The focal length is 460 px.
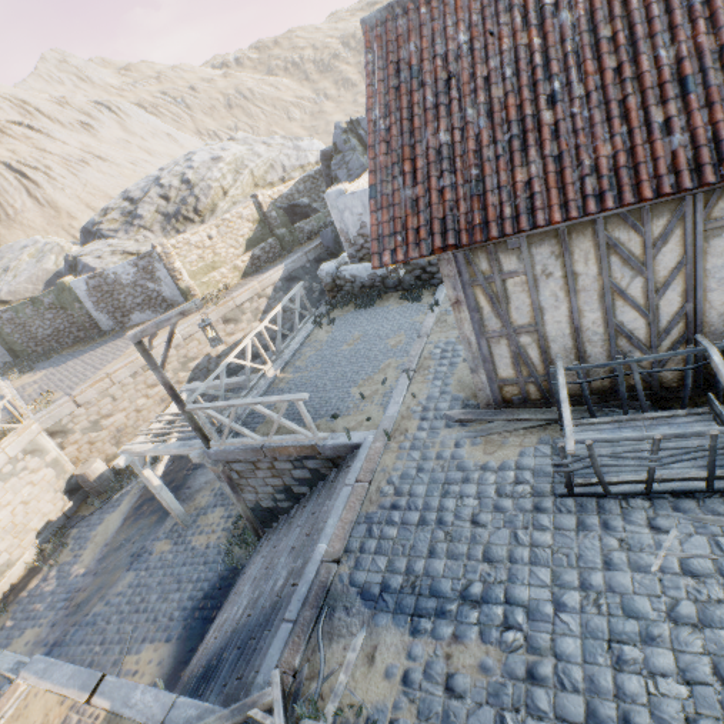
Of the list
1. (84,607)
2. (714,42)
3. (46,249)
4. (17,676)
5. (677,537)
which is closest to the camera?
(677,537)

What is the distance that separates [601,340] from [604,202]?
6.41 feet

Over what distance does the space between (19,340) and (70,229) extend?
90.5ft

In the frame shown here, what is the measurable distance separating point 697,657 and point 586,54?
6.64 metres

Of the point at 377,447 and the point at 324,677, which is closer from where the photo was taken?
the point at 324,677

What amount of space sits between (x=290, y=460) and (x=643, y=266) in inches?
275

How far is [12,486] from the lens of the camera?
48.7 feet

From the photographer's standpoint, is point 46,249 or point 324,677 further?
point 46,249

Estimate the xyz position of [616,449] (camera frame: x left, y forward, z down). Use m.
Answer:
(-3.34, 5.98, 1.15)

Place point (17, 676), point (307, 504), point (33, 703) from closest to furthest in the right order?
1. point (33, 703)
2. point (17, 676)
3. point (307, 504)

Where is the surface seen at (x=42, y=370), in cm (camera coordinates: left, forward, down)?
(1580, 2250, 46)

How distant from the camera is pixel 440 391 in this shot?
8718 millimetres

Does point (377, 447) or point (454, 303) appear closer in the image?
point (454, 303)

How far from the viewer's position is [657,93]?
5.37 meters

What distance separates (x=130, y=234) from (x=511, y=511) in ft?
96.4

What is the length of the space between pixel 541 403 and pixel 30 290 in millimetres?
30092

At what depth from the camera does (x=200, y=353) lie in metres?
19.8

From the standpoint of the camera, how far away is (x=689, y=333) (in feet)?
19.5

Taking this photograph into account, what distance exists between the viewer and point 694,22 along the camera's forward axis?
17.4 ft

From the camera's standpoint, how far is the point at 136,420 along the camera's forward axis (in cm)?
1835

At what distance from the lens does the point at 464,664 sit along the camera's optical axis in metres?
4.52

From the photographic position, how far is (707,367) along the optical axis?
6159 mm

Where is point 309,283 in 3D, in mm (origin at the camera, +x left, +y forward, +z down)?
(2668, 23230, -3924)
